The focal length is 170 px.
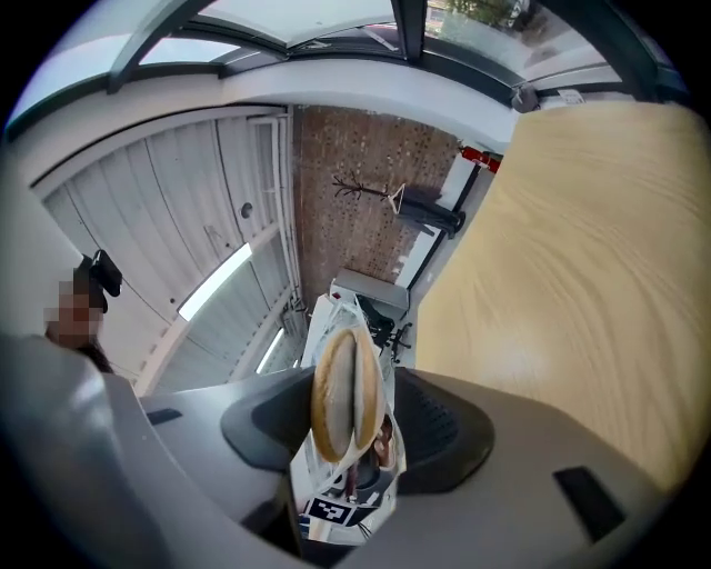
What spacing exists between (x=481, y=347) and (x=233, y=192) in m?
2.734

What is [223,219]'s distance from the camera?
1772 millimetres

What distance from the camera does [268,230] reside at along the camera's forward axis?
2.682 meters

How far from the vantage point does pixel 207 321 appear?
1927 millimetres

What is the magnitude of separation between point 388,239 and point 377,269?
705 millimetres

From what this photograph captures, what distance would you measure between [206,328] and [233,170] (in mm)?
2204

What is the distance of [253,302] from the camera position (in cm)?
303.8

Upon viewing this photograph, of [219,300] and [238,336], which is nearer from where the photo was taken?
[219,300]

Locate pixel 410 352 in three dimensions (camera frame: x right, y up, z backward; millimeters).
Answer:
(768, -956, -2271)

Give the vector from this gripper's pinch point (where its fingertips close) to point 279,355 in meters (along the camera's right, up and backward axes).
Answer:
(-2.449, -2.112, -4.715)

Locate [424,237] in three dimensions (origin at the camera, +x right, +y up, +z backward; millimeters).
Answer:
(1076, 785, -2508)

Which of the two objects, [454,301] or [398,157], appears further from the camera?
[398,157]

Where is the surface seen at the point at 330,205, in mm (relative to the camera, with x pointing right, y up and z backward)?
(-434, 1328, -2558)

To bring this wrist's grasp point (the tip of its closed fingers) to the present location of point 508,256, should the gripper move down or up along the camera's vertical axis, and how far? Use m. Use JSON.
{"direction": "up", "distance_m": 0.101}

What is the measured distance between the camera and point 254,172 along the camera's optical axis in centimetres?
194.7

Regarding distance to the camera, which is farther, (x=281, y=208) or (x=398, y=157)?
(x=281, y=208)

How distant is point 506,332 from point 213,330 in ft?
10.339

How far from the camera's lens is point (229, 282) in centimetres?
224.3

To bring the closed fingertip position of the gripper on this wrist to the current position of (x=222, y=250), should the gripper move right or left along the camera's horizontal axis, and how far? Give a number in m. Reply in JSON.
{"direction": "left", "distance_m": 1.841}

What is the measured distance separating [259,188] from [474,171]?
3.045m

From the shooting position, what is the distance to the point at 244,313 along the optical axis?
2842mm

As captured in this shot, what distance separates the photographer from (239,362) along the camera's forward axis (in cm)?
287.7

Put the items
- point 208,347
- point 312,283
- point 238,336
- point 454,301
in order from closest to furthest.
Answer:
point 454,301, point 208,347, point 238,336, point 312,283

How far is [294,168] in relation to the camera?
2.219m

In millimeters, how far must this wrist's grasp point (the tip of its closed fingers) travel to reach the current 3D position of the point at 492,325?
235

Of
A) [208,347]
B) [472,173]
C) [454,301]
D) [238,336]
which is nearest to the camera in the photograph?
[454,301]

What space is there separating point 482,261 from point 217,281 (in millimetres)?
2298
